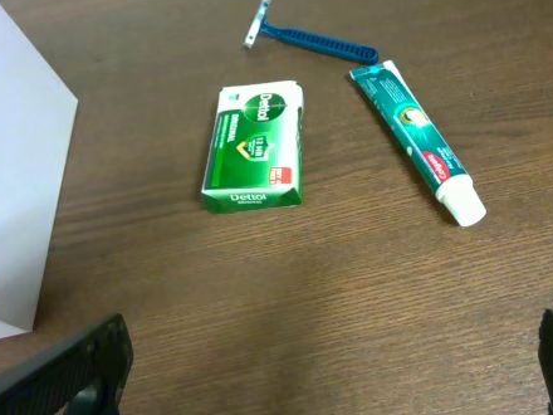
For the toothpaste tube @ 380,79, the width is 2.3 cm.
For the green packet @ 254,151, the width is 5.6 cm.
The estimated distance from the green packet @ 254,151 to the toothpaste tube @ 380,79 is 10.9 cm.
